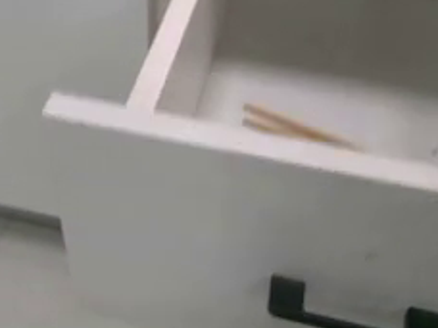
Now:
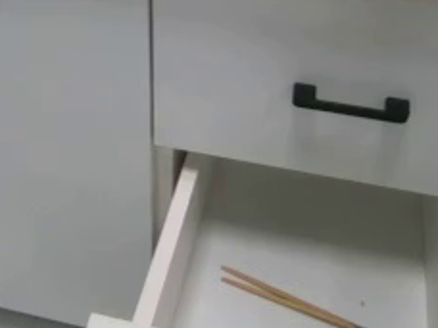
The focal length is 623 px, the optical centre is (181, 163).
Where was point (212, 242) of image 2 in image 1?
[231, 79]
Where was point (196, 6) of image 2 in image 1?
out of view
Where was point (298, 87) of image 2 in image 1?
out of view
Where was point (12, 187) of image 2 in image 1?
out of view
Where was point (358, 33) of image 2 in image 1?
out of view
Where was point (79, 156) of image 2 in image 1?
out of view
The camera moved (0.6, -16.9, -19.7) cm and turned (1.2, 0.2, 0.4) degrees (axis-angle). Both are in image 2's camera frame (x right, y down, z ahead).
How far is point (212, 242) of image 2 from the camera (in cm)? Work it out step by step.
In image 1: (231, 79)
Lens distortion: small
Without the rotation = (231, 79) rotated by (-1.2, -0.2, -0.4) degrees = (228, 92)
Shift in y = 92 - 242 = -150 px
Pixels from centre = 92 - 163 = -71 px
Depth = (focal length * move down - pixels from centre * move ahead) / shift = (623 * (-16.9) - (-71) * (-19.7)) / (-150) = (-10528.7 - 1398.7) / (-150) = -11927.4 / (-150) = 79.5 cm
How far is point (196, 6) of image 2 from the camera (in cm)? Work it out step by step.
In image 1: out of view, so can't triangulate
Depth ≈ 54.0 cm
